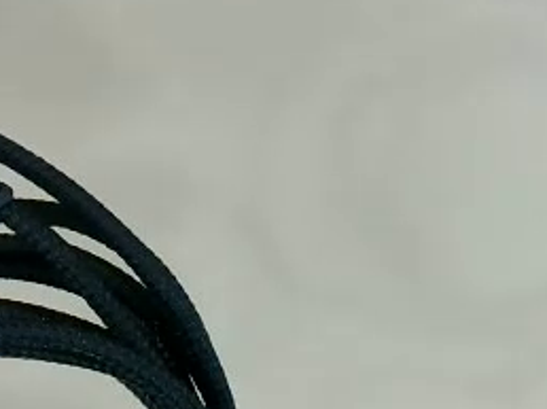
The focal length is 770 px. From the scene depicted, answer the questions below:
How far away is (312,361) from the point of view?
32.2 cm

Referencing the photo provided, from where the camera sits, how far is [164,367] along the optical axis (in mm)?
129

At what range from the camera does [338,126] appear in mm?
303

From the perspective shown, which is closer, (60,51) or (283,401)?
(60,51)

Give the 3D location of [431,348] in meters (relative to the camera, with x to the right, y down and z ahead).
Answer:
(0.068, 0.060, 0.318)

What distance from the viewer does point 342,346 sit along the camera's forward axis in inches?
12.58

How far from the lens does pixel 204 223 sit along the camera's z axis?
31.3cm

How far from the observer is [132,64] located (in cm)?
30.2

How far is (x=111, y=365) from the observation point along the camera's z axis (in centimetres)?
12.3

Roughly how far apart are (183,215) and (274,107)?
0.058 meters

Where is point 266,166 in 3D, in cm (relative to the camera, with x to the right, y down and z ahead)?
(-0.3, -1.5, 30.7)

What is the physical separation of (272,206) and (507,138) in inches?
3.90

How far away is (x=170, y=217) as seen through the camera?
0.313 metres

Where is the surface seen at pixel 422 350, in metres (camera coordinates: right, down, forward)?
(0.064, 0.061, 0.318)

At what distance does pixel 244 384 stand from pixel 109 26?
0.528 ft

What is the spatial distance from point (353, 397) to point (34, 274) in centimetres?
22.0

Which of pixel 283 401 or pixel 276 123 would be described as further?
pixel 283 401

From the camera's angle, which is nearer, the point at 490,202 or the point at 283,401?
the point at 490,202

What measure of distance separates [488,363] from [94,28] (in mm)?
216

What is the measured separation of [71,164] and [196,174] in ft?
0.173

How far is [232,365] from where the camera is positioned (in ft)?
1.062
